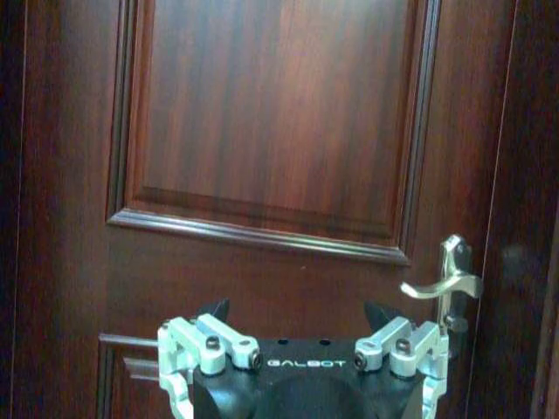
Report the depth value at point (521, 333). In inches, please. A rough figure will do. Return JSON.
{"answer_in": 14}
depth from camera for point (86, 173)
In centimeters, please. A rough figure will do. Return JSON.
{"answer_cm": 39}
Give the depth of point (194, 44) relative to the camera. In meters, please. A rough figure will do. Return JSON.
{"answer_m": 0.40}
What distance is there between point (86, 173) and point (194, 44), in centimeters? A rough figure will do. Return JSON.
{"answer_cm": 20}
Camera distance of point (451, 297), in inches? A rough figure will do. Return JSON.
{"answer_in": 16}
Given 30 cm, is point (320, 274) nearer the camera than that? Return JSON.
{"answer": false}
